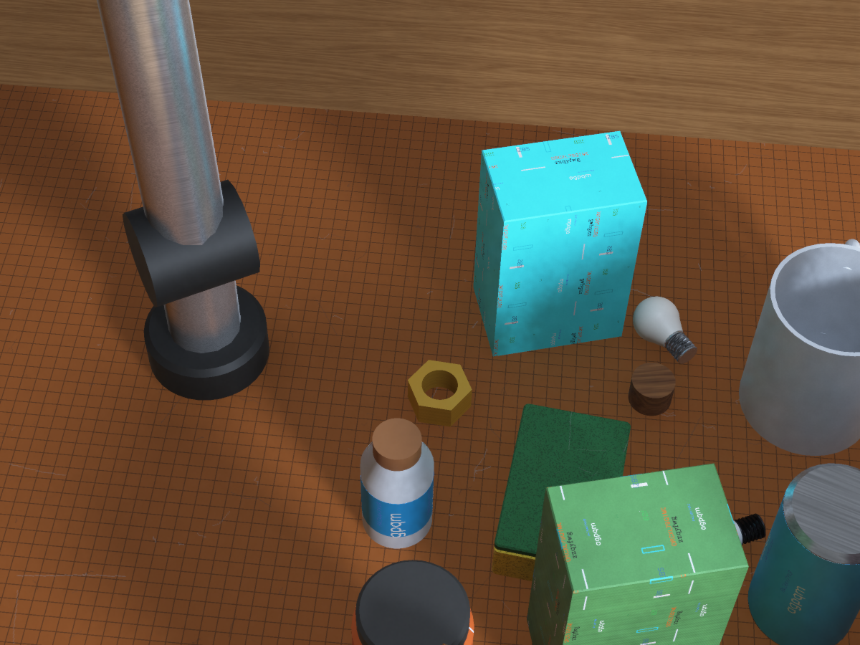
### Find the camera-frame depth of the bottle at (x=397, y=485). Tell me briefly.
The camera is 94.4 centimeters from the bottle at (x=397, y=485).

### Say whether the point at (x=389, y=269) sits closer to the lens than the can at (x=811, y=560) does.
No.

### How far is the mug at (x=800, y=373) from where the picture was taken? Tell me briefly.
The camera is 98.4 centimeters from the mug at (x=800, y=373).

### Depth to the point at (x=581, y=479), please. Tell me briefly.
Looks like 98.8 centimeters.

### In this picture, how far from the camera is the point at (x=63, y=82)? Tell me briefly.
Approximately 229.8 centimeters.

